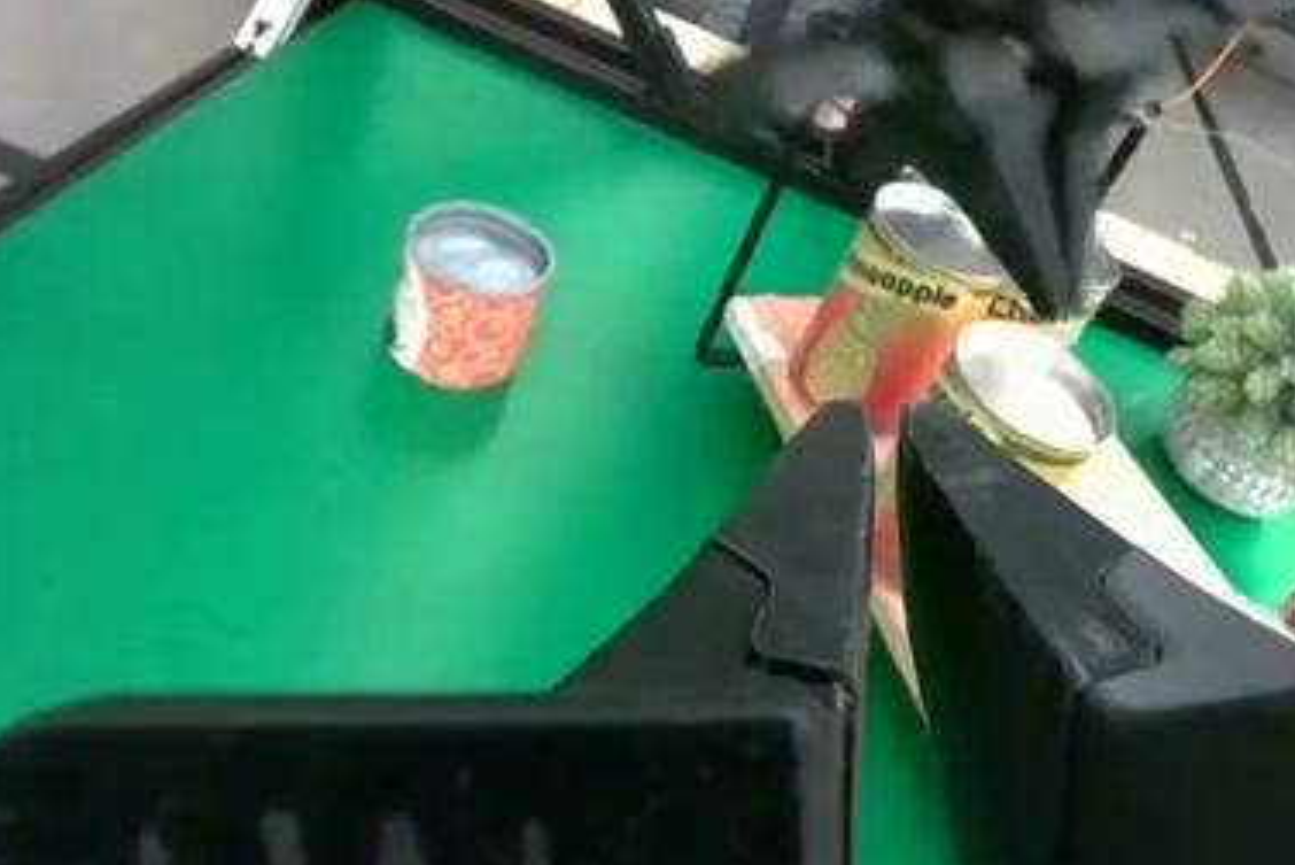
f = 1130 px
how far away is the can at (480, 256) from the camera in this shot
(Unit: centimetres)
50.1
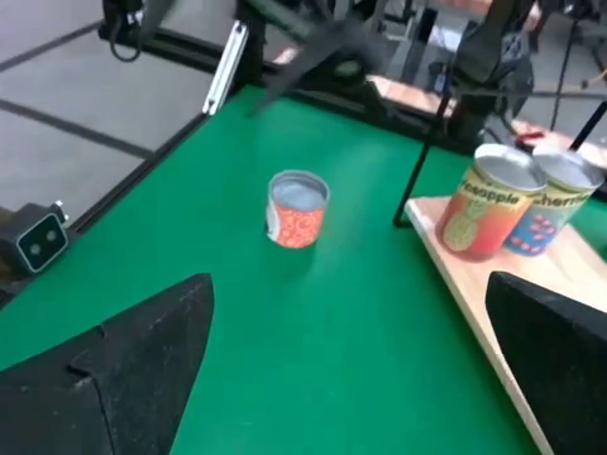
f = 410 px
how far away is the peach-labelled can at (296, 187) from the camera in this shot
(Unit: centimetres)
44.1
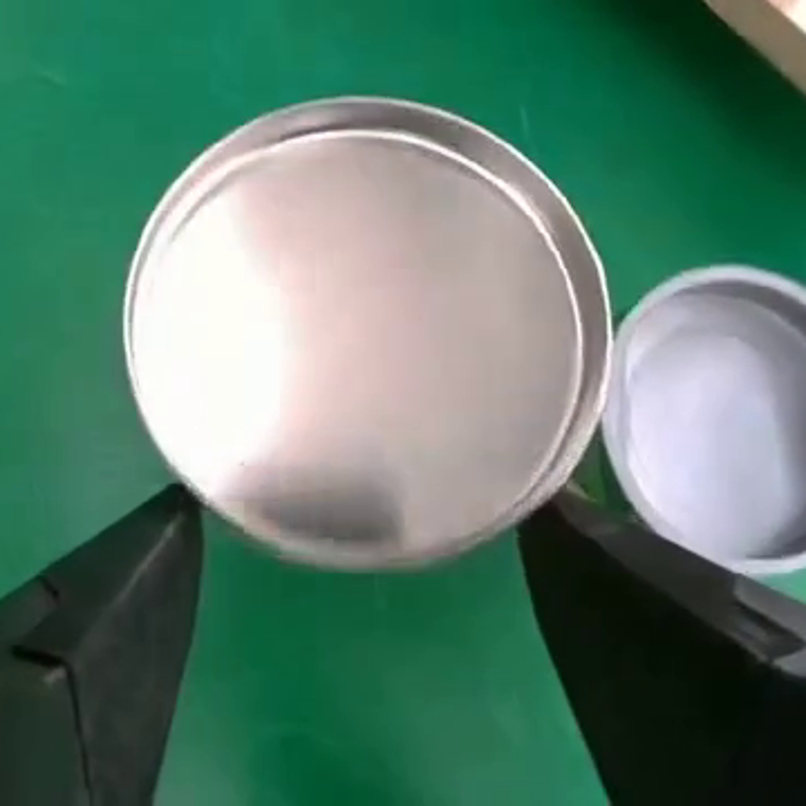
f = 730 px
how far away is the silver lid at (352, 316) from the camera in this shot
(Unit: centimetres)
10.6
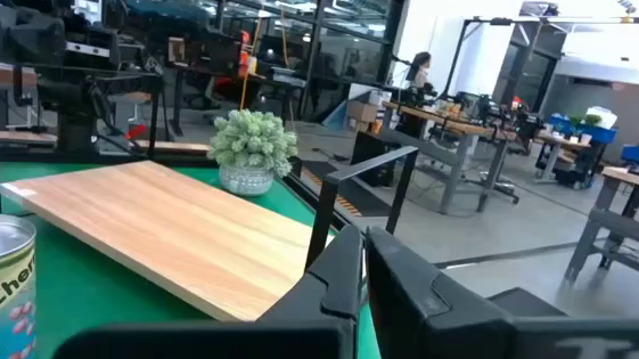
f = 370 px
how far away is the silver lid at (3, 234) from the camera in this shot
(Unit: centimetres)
23.9
